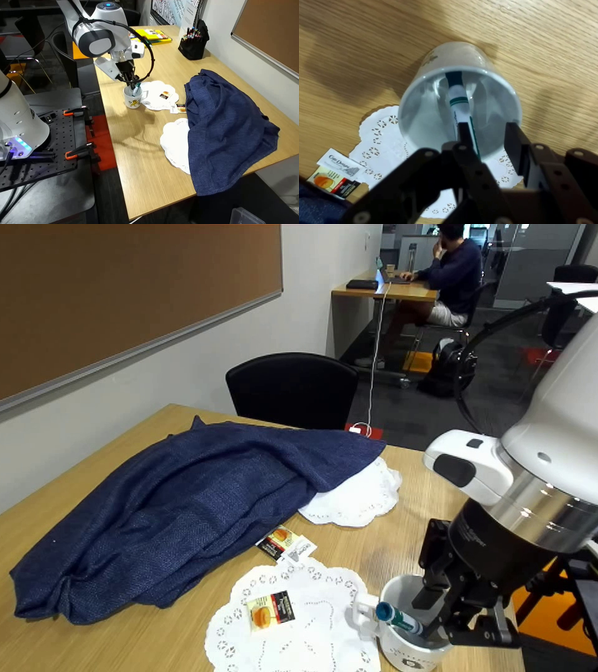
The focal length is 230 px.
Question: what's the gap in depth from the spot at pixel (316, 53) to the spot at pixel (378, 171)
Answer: 9.5cm

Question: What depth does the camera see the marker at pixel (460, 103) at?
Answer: 19.7cm

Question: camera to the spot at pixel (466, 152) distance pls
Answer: 12.3cm

